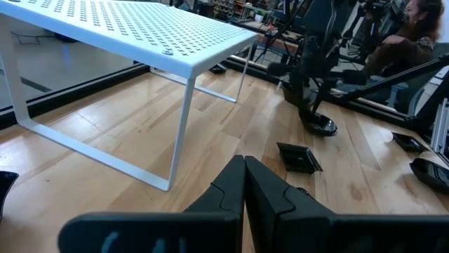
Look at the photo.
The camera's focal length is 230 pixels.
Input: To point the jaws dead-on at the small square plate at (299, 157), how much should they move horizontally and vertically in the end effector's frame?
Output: right 10.9 centimetres and down 11.6 centimetres
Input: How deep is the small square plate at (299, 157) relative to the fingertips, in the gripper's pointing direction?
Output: 23.8 centimetres
